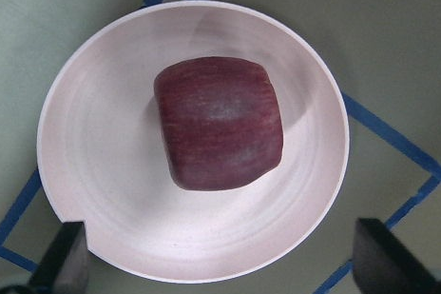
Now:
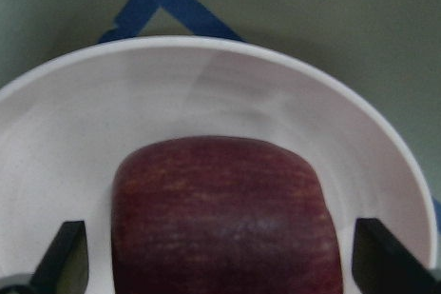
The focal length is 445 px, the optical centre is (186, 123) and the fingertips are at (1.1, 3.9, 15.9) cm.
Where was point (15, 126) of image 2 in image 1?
[89, 69]
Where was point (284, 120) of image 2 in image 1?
[249, 52]
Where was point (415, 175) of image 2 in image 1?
[327, 74]
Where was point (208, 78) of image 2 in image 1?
[201, 29]
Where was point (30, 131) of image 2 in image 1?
[97, 73]
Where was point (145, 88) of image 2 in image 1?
[164, 39]
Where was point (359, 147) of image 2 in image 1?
[294, 62]
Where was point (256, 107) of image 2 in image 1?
[231, 46]
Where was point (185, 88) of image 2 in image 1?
[188, 38]
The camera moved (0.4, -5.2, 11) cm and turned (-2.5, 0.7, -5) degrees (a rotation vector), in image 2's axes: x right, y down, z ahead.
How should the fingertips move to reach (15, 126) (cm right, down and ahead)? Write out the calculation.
Match in image 1: (89, 69)
Lens distortion: small
Corrected for the turn = (89, 69) rotated by (2.5, -0.7, 5) degrees = (89, 40)
Disparity in y = 40 − 126 = -86 px
Pixels from centre = 40 − 123 = -83 px
Depth = (focal length × move down − pixels from centre × move ahead) / disparity = (445 × (-5.2) − (-83) × 11) / (-86) = (-2314 − (-913)) / (-86) = -1401 / (-86) = 16.3 cm
Right of the camera = (x − centre x) × depth / focal length = (15 − 186) × 16.3 / 445 = -6.3 cm
Down from the camera = (y − centre y) × depth / focal length = (126 − 123) × 16.3 / 445 = 0.1 cm
From the fingertips = (right, down, depth) − fingertips = (-6.3, 0.1, 16.3) − (1.1, 3.9, 15.9) = (-7.4, -3.8, 0.4) cm
Is that point where the fingertips would close? no
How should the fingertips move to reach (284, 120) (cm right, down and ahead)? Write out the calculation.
Match in image 1: (249, 52)
Lens distortion: small
Corrected for the turn = (249, 52) rotated by (2.5, -0.7, 5) degrees = (251, 38)
Disparity in y = 38 − 120 = -82 px
Pixels from centre = 38 − 123 = -85 px
Depth = (focal length × move down − pixels from centre × move ahead) / disparity = (445 × (-5.2) − (-85) × 11) / (-82) = (-2314 − (-935)) / (-82) = -1379 / (-82) = 16.8 cm
Right of the camera = (x − centre x) × depth / focal length = (284 − 186) × 16.8 / 445 = 3.7 cm
Down from the camera = (y − centre y) × depth / focal length = (120 − 123) × 16.8 / 445 = -0.1 cm
From the fingertips = (right, down, depth) − fingertips = (3.7, -0.1, 16.8) − (1.1, 3.9, 15.9) = (2.6, -4.0, 0.9) cm
Is that point where the fingertips would close? no
